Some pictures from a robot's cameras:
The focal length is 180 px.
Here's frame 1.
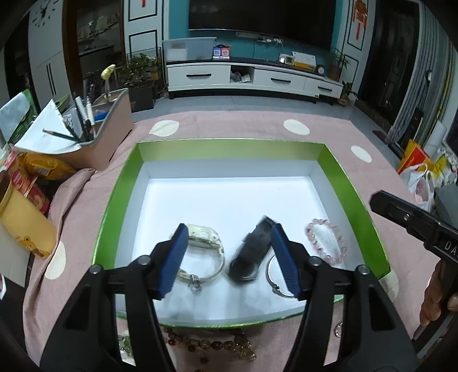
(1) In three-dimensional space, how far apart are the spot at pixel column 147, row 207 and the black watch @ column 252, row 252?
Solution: About 6.2 in
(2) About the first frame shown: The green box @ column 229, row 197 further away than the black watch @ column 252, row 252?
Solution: Yes
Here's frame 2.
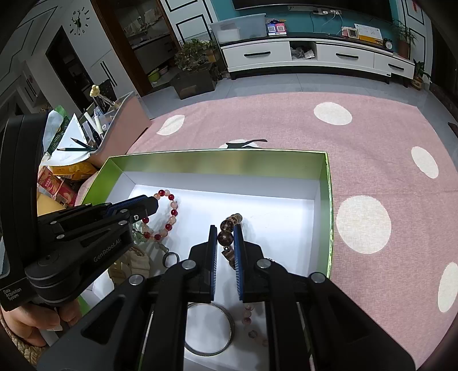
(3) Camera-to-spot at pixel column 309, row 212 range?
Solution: About 6.6 in
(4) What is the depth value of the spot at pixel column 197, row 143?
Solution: About 11.6 in
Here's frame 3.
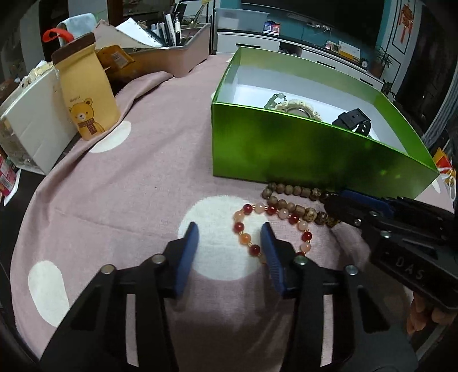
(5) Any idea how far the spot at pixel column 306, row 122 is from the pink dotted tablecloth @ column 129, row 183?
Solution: About 6.1 in
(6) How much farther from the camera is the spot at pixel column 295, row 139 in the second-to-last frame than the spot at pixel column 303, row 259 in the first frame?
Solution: 6.3 in
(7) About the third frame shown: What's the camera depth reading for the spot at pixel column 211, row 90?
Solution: About 10.2 in
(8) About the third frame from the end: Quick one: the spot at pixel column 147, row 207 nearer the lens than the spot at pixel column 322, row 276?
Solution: No
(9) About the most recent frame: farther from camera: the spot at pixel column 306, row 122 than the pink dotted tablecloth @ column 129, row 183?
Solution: No
